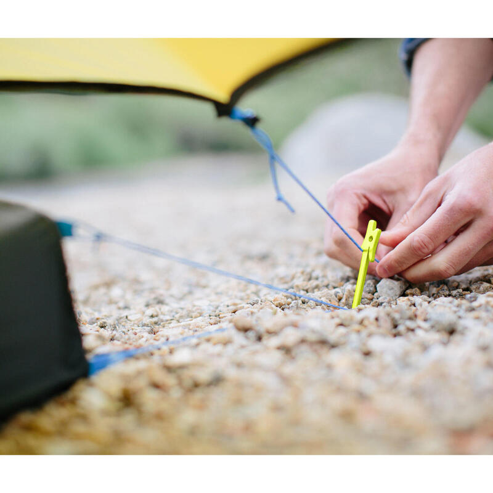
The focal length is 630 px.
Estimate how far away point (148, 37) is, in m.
0.608
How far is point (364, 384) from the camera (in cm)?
40.6
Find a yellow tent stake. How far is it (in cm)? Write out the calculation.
Location: (366, 259)
Endpoints: (354, 307), (375, 220)
Size in the image = √((375 − 354)² + (307 − 220)²) = 89 px
Real size ≈ 7.4 cm
Depth = focal length × real size / size in the image = 630 × 7.4 / 89 = 52.4 cm
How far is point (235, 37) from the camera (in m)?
0.618
